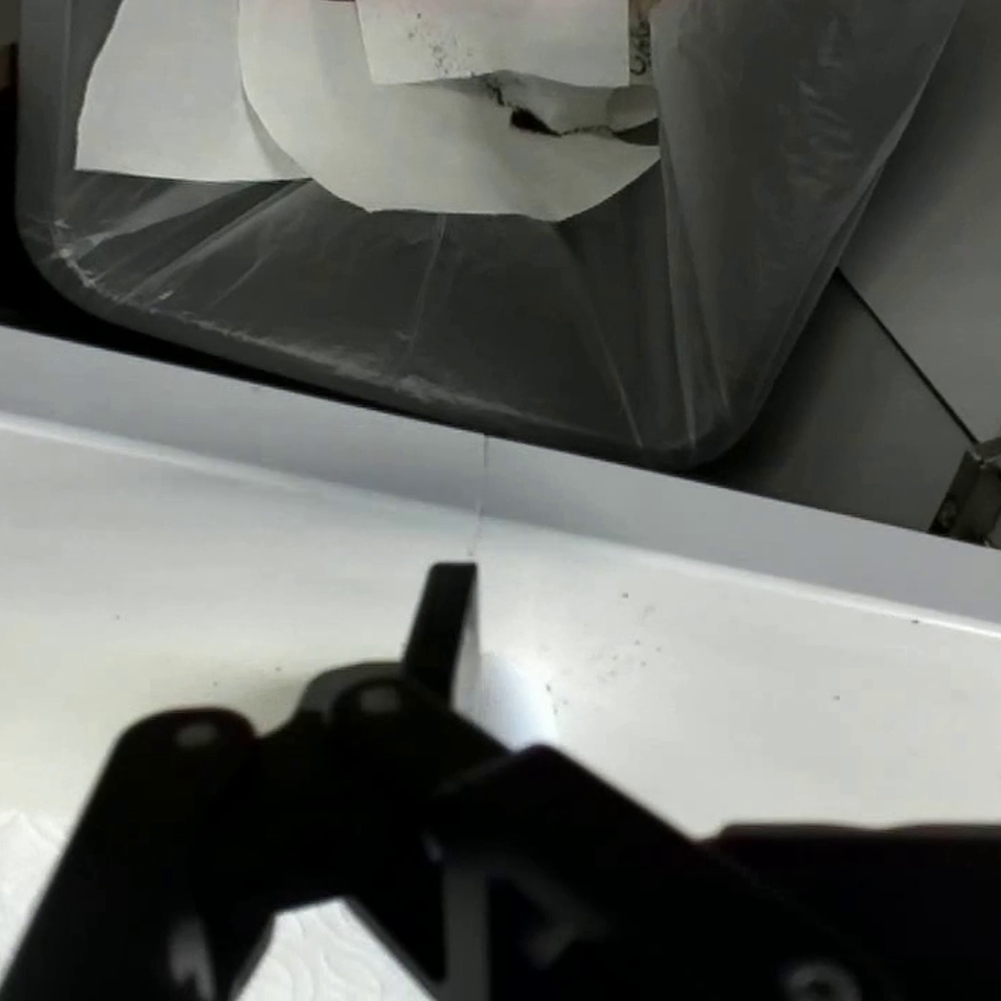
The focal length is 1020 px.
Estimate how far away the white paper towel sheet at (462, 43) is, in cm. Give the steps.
True size ≈ 16.3 cm
Opposite edges: (364, 43), (629, 43)
Apparent size = 629 - 364 = 265 px
Distance from the camera = focal length × true size / apparent size = 1020 × 16.3 / 265 = 62.7 cm
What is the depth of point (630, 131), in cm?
70.4
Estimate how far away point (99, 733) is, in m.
0.249
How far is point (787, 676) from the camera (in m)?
0.249
